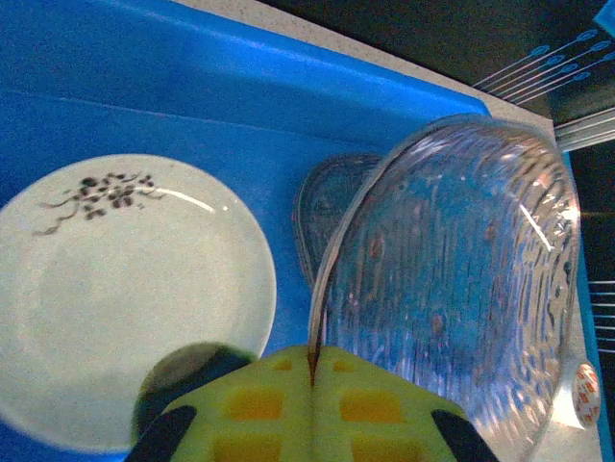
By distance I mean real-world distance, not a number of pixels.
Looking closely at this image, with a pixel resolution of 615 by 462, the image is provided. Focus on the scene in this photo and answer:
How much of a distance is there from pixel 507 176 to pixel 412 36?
29.5 cm

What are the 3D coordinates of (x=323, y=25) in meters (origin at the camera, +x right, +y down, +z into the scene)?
(0.015, -0.198, 0.359)

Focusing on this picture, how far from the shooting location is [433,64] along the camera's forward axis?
0.440 metres

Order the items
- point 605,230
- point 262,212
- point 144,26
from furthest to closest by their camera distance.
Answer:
point 605,230, point 262,212, point 144,26

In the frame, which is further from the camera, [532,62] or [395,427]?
[532,62]

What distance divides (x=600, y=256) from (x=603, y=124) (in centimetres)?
21.5

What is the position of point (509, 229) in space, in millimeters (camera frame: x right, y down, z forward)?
(91, 0, 167)

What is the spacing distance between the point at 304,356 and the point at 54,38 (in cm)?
18.4

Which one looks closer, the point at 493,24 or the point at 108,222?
the point at 108,222

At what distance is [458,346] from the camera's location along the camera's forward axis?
0.531ft

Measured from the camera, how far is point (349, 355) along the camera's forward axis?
8.4 cm

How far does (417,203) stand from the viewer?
0.138 m

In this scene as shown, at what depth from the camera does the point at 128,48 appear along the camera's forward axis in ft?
0.596

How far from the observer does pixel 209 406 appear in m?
0.063

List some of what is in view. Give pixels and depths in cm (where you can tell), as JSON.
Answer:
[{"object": "blue bin", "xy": [192, 87], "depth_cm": 22.3}, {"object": "floral plate", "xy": [125, 289], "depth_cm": 20.2}, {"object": "clear glass plate", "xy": [452, 289]}]

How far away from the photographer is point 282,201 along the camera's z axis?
295mm

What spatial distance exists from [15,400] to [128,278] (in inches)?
2.77

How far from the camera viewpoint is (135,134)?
9.43 inches
